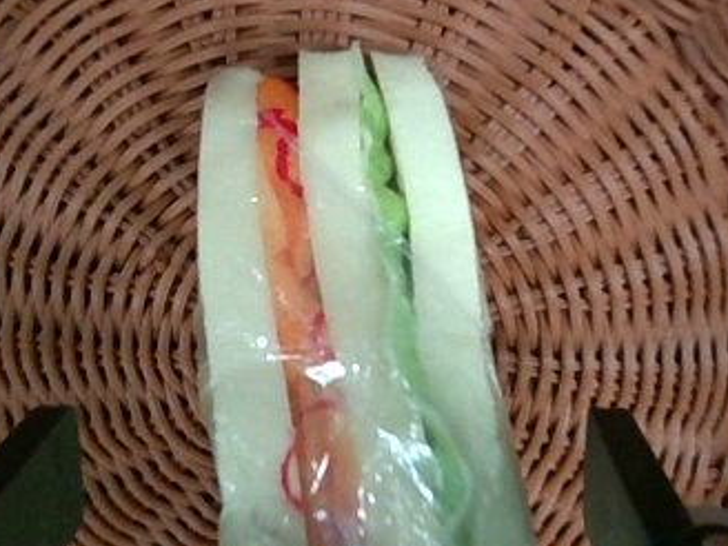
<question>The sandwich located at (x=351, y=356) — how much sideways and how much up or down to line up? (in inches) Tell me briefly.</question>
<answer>Approximately 0.1 inches right and 0.6 inches up.</answer>
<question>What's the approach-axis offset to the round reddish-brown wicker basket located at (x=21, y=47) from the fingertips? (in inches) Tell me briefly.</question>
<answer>About 2.0 inches along the axis.</answer>
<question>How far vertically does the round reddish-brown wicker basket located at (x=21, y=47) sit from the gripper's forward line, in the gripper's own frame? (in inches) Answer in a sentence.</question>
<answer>Moving 2.7 inches up aligns it.</answer>
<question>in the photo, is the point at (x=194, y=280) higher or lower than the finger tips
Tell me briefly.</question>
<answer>The point at (x=194, y=280) is higher in the photo.</answer>
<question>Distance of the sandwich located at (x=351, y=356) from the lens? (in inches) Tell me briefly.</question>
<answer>Roughly 6.1 inches from the viewpoint.</answer>
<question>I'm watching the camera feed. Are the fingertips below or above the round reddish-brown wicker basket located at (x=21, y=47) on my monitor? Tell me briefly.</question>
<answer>In the picture, the fingertips are below the round reddish-brown wicker basket located at (x=21, y=47).</answer>
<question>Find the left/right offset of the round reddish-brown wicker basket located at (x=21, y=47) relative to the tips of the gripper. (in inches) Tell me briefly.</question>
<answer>From here, 3.1 inches left.</answer>
